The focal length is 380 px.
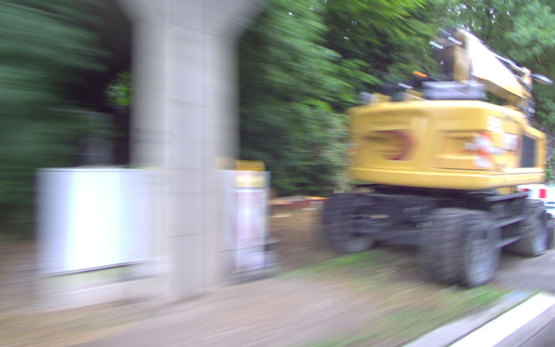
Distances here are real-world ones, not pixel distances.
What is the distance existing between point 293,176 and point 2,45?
7765 millimetres

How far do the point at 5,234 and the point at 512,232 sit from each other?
8.20 metres

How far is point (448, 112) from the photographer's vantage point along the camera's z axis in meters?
5.27

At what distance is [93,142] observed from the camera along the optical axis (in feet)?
24.9

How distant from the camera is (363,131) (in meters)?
6.29

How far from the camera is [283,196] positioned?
10211 mm

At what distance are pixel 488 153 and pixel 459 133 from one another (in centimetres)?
47

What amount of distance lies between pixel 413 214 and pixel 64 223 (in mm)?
4488

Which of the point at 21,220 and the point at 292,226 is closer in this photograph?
the point at 21,220

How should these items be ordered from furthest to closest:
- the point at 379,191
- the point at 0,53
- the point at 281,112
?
the point at 281,112 → the point at 379,191 → the point at 0,53

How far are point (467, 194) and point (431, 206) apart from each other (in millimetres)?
631

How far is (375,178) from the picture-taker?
19.7 feet

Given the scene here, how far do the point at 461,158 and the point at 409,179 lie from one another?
2.50ft

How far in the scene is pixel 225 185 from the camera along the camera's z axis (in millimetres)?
4774

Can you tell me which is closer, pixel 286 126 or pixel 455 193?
pixel 455 193

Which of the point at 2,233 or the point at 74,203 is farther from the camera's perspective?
the point at 2,233

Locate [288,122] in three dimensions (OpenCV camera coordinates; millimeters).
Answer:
(278, -1159, 9039)

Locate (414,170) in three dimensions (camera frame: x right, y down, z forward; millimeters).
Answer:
(2012, -41, 5549)

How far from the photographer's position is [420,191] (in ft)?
22.3

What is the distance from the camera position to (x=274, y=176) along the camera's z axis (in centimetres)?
1020

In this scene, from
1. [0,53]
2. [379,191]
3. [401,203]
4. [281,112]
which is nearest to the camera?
[0,53]

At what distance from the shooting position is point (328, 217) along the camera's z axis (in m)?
6.57

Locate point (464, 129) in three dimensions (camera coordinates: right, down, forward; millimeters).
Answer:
(2618, -598, 5249)
